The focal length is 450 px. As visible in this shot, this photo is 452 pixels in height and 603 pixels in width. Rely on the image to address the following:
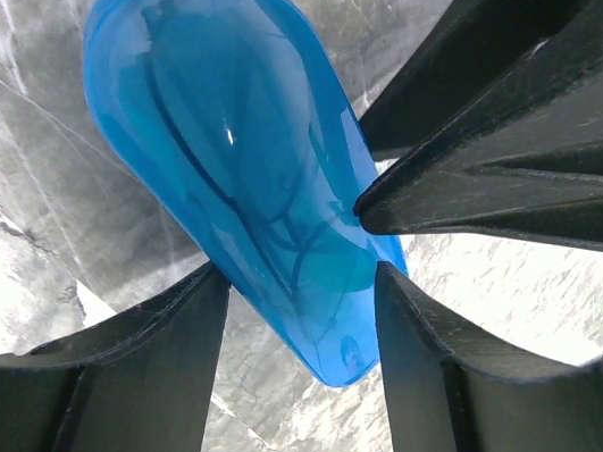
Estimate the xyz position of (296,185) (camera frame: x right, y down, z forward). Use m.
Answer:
(-0.001, -0.011, 0.119)

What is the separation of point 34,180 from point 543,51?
0.430 feet

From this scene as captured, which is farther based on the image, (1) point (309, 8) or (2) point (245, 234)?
(1) point (309, 8)

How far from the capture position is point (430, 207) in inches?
4.58

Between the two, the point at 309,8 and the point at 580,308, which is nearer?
the point at 309,8

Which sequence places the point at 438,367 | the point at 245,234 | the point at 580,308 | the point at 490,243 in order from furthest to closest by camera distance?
the point at 580,308 > the point at 490,243 > the point at 245,234 > the point at 438,367

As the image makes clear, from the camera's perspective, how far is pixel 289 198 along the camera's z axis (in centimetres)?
12.0

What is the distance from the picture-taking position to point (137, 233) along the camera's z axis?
0.482 ft

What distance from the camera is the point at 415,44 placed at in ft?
0.56

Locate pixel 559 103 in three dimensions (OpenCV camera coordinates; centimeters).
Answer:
(5.0, -2.4, 8.4)

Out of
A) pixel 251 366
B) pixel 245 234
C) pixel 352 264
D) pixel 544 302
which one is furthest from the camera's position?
pixel 544 302

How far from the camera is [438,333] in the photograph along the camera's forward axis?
8.5 cm

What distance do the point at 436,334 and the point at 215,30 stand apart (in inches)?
2.96

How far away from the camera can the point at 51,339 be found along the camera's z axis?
5.80 inches

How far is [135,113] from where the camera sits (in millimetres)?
93

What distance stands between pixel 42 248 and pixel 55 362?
3.28 inches

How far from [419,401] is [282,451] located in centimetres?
17.8

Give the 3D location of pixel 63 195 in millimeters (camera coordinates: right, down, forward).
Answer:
(-69, -9, 131)

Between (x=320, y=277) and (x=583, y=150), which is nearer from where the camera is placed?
(x=583, y=150)

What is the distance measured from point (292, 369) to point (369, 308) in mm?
74

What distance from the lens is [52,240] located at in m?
0.14

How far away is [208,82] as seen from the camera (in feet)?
0.31
